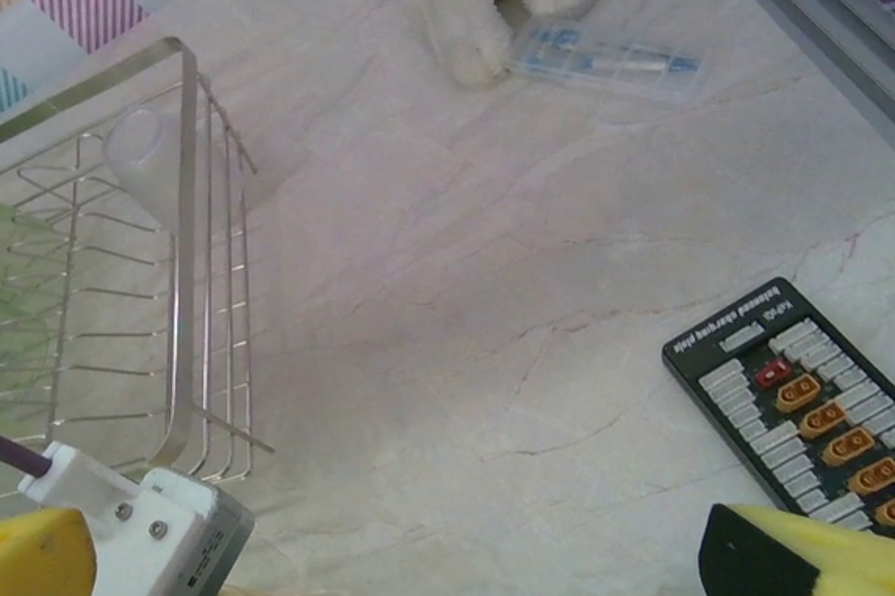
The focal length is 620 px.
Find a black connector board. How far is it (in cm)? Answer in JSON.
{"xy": [809, 399], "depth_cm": 27.1}
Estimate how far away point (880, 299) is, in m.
0.290
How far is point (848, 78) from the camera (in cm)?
34.0
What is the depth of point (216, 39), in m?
0.600
